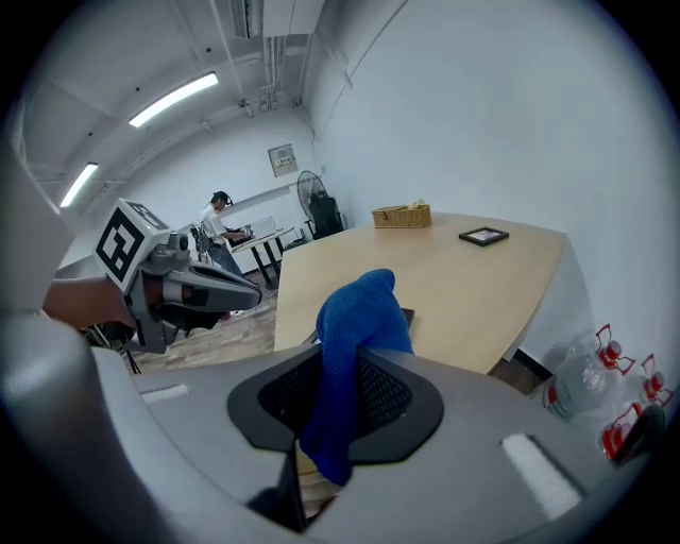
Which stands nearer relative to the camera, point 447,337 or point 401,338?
point 401,338

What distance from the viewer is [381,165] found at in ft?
4.307

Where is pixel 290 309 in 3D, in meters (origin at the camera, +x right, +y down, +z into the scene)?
(-0.130, 0.109, 0.389)

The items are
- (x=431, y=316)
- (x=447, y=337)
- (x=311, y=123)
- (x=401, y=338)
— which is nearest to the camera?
(x=401, y=338)

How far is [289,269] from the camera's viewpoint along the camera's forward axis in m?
0.667

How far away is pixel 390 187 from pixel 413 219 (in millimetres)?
778

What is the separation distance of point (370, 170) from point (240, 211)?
2692 millimetres

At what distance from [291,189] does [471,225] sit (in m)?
3.215

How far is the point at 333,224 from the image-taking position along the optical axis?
288.1 centimetres

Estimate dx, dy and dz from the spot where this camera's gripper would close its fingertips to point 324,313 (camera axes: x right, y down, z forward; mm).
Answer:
(-5, -19, 5)

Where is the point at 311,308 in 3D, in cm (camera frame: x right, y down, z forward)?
(-7.1, 10.0, 37.3)

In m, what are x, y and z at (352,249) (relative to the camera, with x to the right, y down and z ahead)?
(0.046, -0.078, 0.695)

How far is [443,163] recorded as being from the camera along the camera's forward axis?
2.465 ft

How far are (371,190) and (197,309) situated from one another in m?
1.841

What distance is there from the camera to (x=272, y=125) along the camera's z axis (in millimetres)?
2421

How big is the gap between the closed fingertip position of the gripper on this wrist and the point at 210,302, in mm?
132

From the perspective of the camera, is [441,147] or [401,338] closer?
[401,338]

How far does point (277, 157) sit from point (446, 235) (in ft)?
11.135

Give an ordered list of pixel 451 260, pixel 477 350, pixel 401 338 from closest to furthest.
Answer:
pixel 401 338
pixel 477 350
pixel 451 260

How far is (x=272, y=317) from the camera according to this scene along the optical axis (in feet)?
5.642

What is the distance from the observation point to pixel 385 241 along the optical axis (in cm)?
67.8

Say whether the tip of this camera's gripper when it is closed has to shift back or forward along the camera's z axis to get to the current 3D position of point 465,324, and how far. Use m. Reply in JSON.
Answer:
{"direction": "forward", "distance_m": 0.110}

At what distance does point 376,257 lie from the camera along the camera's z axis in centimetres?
54.5

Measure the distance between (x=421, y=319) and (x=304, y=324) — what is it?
23.2 cm

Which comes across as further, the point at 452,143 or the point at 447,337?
the point at 452,143

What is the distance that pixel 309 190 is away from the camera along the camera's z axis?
2608 millimetres

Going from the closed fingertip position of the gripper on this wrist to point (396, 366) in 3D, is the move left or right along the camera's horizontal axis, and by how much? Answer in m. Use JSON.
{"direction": "right", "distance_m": 0.035}
